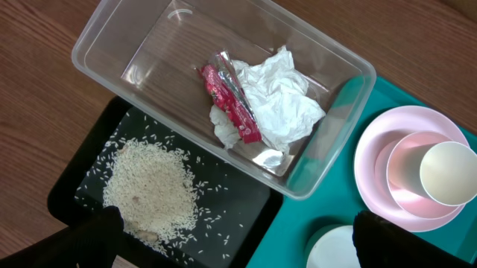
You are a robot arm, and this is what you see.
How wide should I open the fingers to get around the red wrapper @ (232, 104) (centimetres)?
3.9 centimetres
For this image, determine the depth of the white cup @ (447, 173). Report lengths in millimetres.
285 millimetres
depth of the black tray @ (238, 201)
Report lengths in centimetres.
36.3 centimetres
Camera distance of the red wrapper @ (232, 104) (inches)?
12.7 inches
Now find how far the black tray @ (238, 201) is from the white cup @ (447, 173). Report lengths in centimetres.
26.6 centimetres
